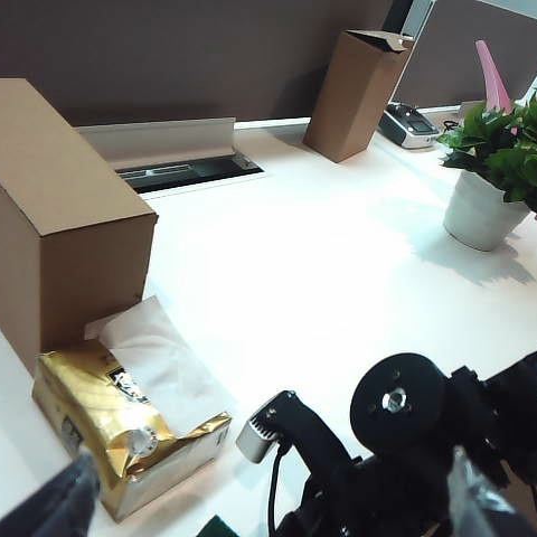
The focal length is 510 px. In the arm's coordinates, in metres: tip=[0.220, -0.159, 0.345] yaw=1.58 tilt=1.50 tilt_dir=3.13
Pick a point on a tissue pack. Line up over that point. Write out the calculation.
Tissue pack: pixel (128, 420)
Spot straight below the gripper: below the image
Gap right in the image: about -0.073 m
Gap up in the image: about 0.203 m
Image right, in the arm's axes = (cos(yaw), sin(yaw)) = (cos(1.58), sin(1.58)) = (-0.009, 1.000)
Image up, in the arm's axes = (-sin(yaw), cos(yaw)) = (-1.000, -0.009)
Move = gap right * image right + gap up * image up = -0.073 * (-0.009, 1.000) + 0.203 * (-1.000, -0.009) = (-0.202, -0.075) m
Goal = tip + move = (0.220, -0.159) + (-0.202, -0.075) = (0.018, -0.234) m
Distance to move = sqrt((-0.202)^2 + (-0.075)^2) = 0.215 m
Lined up already (within 0.02 m)? 0.215 >= 0.02, so no
